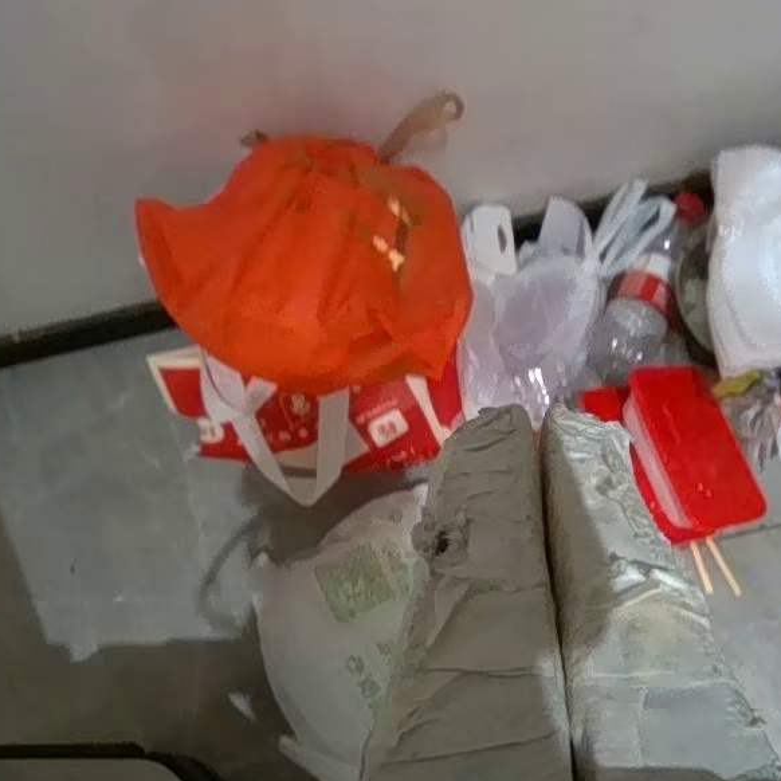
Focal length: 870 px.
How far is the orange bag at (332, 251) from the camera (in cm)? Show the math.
Actual size: about 23.2 cm
Edges: (151, 277), (459, 233)
Apparent size = sqrt((459 - 151)^2 + (277 - 233)^2) = 311 px
Distance from the camera = focal length * actual size / apparent size = 870 * 23.2 / 311 = 64.9 cm
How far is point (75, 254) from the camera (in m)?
0.794
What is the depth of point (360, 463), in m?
0.786
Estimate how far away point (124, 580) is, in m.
0.859
